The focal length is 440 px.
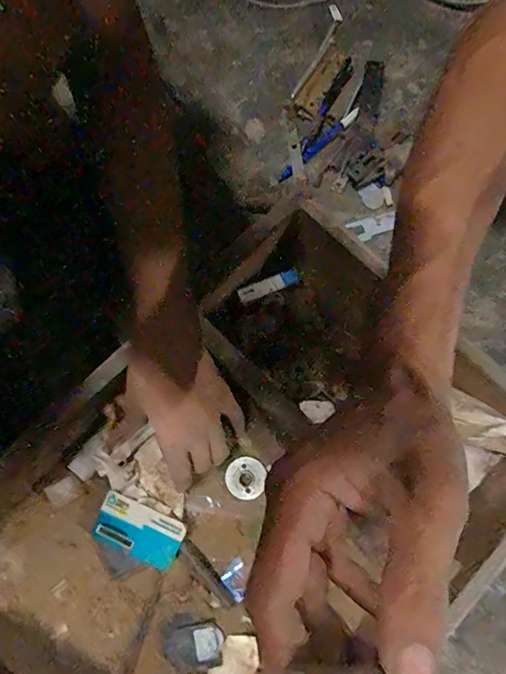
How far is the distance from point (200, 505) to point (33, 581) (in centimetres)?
17.8

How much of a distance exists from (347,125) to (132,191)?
284 mm

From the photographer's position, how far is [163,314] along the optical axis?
1.599ft

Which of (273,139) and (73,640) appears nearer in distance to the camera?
(73,640)

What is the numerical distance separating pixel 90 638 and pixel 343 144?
2.008 ft

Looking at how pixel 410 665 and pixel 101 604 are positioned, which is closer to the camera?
pixel 410 665

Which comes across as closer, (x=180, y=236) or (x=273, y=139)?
(x=180, y=236)

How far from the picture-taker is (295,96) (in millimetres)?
569

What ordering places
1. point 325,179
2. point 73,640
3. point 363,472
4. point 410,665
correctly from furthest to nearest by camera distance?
point 325,179
point 73,640
point 363,472
point 410,665

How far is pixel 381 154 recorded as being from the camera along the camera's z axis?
0.534 metres

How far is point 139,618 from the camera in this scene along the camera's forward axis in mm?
436

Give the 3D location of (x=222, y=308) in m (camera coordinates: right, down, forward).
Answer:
(-0.034, -0.031, 0.489)

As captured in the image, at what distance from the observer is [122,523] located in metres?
0.436

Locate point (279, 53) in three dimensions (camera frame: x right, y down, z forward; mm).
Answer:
(35, -375, 586)

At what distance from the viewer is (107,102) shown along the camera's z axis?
19.18 inches

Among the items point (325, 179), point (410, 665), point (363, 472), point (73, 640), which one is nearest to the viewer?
point (410, 665)

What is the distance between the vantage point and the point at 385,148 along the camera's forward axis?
21.64 inches

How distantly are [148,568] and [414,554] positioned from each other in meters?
0.358

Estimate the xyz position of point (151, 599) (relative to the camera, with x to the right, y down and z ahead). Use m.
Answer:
(-0.100, 0.259, 0.436)

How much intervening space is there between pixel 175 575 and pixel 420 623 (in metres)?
0.350

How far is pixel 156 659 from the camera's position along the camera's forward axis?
0.430m

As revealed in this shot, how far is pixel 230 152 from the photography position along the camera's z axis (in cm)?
54.6

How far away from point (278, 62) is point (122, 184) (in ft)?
0.918
